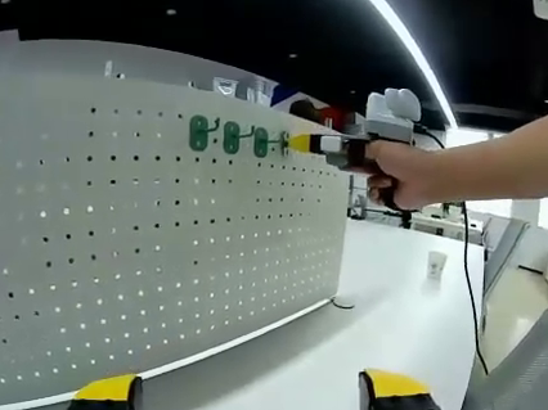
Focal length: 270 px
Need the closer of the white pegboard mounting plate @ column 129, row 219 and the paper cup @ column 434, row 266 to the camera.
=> the white pegboard mounting plate
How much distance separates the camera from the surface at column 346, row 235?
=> about 4.6 ft
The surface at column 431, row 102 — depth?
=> about 14.1 ft
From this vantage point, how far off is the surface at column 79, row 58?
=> about 6.3 ft
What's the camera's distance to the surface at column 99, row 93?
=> about 0.7 ft
